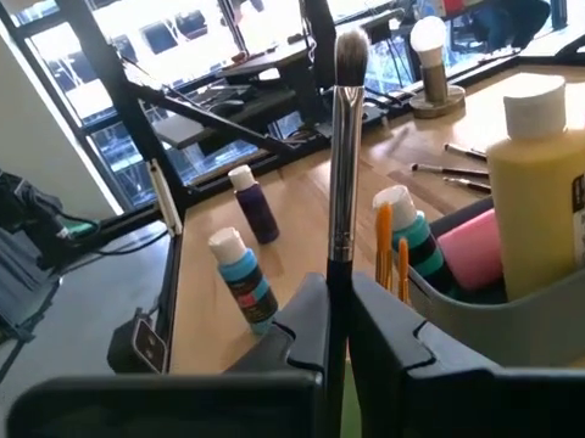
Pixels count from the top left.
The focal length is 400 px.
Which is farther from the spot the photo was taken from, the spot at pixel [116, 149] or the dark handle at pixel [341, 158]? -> spot at pixel [116, 149]
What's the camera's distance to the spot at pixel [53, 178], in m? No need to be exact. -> 3.38
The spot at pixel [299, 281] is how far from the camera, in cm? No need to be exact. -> 42
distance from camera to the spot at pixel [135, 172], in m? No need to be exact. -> 3.72
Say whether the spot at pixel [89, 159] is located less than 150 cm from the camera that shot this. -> no
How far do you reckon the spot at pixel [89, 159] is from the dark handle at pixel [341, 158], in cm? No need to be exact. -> 392
